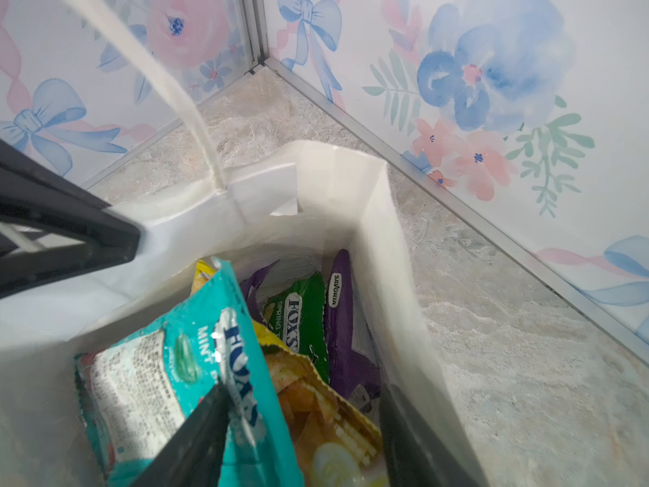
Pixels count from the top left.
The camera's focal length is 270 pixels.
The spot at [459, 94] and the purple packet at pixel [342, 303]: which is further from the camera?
the spot at [459, 94]
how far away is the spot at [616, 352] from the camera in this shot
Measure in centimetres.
35.3 centimetres
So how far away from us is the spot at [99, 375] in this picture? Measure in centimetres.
12.3 centimetres
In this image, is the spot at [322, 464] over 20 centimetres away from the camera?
no
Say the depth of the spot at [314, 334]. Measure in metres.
0.190 metres
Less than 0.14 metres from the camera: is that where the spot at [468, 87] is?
no
